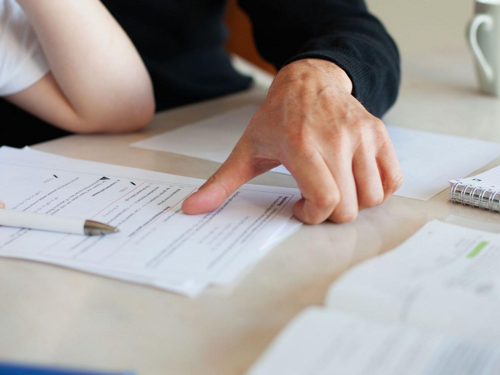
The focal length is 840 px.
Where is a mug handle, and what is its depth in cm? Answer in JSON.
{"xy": [476, 46], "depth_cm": 96.6}
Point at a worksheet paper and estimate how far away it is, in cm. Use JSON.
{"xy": [134, 217], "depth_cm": 61.2}
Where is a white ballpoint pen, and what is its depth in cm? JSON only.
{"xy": [46, 221], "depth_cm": 59.1}
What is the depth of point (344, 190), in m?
0.59
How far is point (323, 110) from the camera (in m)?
0.63
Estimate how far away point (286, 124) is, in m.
0.62
